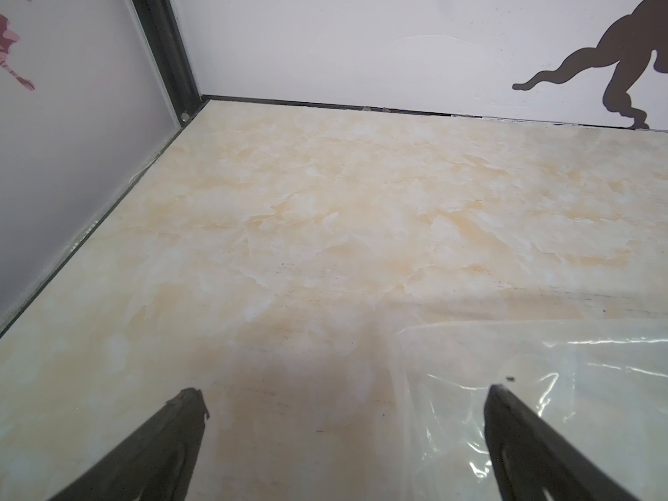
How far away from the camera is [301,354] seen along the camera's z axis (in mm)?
183

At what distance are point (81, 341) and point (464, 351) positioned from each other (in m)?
0.241

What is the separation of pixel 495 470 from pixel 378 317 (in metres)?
0.111

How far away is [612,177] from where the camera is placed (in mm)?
292

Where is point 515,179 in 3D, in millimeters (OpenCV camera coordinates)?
(185, -68, 290)

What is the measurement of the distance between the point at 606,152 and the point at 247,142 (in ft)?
1.346

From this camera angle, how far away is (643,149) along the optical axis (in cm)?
32.4

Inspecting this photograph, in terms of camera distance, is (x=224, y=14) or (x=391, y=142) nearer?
(x=391, y=142)

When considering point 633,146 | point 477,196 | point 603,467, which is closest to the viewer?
point 603,467

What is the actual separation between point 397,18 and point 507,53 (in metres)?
0.147

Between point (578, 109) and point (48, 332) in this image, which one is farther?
point (578, 109)

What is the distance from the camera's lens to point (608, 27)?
32.6 cm

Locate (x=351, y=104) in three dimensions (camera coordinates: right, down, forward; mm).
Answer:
(26, -200, 418)

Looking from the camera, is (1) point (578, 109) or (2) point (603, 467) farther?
(1) point (578, 109)

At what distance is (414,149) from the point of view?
1.059ft

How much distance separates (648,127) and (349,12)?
0.434m

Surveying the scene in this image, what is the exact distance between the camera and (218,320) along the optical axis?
0.648 feet

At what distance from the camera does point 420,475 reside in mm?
146

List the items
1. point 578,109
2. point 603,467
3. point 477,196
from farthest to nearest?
point 578,109, point 477,196, point 603,467

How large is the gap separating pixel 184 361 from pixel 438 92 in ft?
1.363

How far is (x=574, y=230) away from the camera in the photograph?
0.811 feet

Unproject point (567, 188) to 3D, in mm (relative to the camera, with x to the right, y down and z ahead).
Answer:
(233, -58, 281)

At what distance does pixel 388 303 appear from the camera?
0.205m
